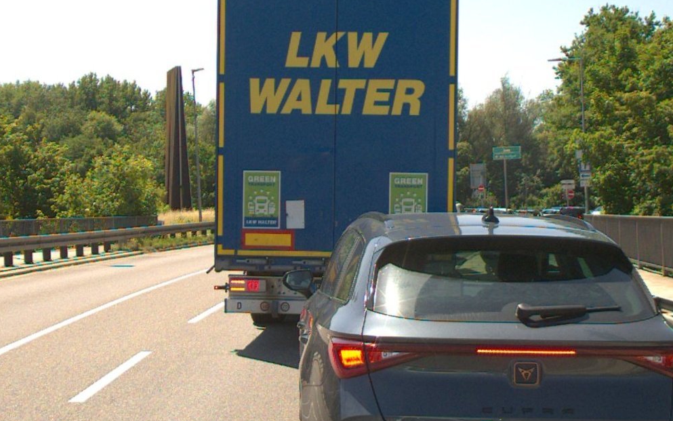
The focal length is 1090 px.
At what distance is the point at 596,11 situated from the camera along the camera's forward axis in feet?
235

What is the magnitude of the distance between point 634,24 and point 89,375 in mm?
62457

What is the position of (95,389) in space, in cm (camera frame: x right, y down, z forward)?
(-199, 140, 894)

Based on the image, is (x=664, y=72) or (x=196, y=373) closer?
(x=196, y=373)

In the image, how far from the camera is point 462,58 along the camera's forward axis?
11288mm

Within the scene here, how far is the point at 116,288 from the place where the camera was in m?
20.3

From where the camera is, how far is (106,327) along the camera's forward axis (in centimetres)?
1360

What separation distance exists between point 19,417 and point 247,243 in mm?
4185

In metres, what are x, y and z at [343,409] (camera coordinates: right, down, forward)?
(0.03, 0.75, 4.35)

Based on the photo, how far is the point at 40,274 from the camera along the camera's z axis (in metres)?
23.8

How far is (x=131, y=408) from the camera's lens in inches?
324

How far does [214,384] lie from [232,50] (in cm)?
381

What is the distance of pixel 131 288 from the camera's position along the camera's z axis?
2013cm

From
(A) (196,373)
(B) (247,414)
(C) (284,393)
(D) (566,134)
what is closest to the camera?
(B) (247,414)

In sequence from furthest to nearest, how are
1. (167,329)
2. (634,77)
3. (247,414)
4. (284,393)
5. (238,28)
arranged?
(634,77), (167,329), (238,28), (284,393), (247,414)

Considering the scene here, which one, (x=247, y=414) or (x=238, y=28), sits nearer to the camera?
(x=247, y=414)

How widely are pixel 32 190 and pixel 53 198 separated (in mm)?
1035

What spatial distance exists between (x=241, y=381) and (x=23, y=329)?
4.89 m

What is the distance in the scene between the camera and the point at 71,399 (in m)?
8.47

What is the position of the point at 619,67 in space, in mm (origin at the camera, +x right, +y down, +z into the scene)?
(13914, -6721, 54575)

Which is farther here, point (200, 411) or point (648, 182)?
point (648, 182)

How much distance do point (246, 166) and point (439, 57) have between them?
2302 mm

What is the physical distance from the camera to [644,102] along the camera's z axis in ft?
159
